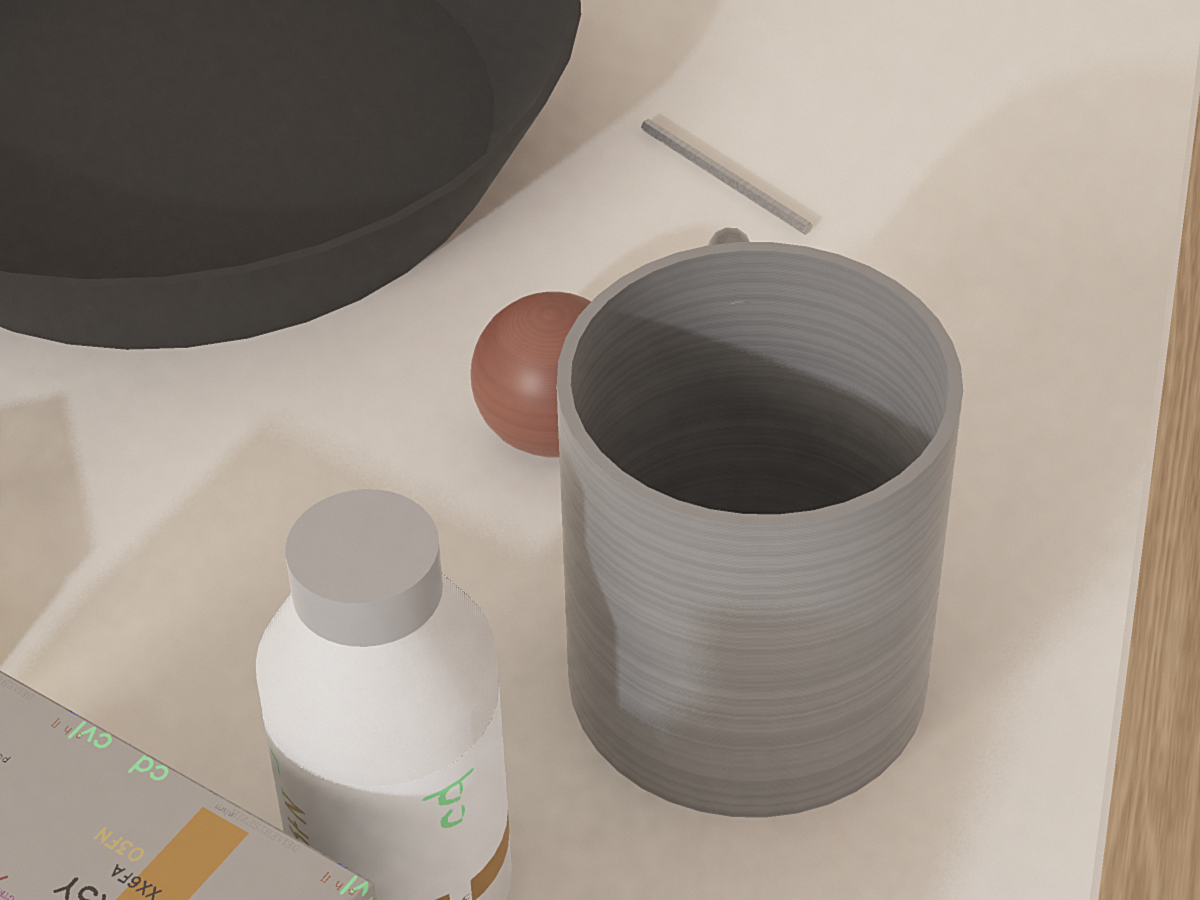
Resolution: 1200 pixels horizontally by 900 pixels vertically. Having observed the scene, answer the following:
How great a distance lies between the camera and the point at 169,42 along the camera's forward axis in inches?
31.13

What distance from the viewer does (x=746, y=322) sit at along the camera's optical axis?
23.25 inches

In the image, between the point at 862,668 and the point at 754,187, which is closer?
the point at 862,668

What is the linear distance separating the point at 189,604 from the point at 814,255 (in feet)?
0.599

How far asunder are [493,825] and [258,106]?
0.298 m

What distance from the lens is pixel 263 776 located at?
599 millimetres

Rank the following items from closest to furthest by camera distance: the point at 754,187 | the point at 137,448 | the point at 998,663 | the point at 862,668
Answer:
the point at 862,668 → the point at 998,663 → the point at 137,448 → the point at 754,187

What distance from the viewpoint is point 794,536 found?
1.705 ft

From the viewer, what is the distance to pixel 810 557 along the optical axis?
525mm

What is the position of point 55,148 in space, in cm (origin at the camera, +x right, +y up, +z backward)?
(-16.1, 8.9, -75.5)

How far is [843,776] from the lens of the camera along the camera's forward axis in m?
0.585

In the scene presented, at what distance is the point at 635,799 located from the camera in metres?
0.592

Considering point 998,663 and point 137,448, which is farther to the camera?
point 137,448

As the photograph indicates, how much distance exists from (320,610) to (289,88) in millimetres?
317

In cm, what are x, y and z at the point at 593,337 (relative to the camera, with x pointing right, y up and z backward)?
(-0.1, 2.5, -56.5)

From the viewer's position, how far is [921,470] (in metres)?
0.527

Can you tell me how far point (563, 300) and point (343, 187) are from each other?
4.65 inches

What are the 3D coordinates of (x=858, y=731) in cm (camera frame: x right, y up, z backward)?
(5.8, -6.3, -57.6)

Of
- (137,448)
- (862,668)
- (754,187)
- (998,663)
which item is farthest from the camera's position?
(754,187)

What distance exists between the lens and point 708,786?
1.910ft

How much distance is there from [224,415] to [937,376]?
0.702ft

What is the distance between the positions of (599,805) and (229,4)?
0.329m
